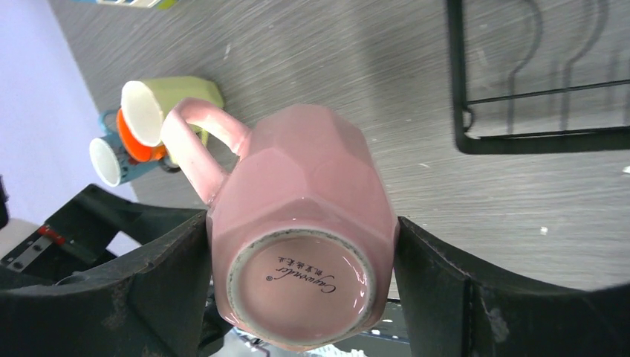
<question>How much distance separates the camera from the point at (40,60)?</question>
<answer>26.7 inches</answer>
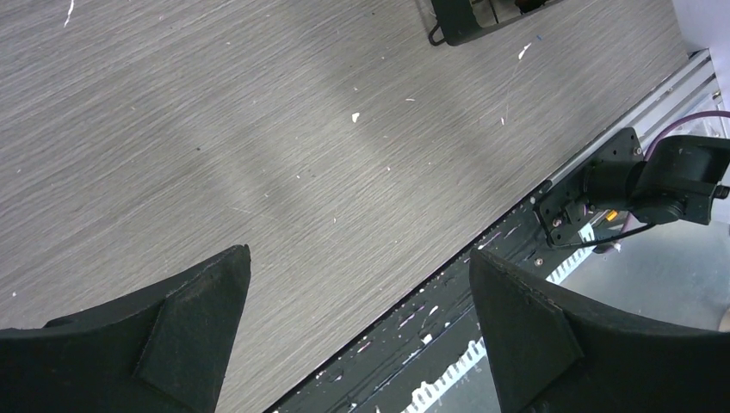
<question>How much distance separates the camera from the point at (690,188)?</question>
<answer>14.0 inches</answer>
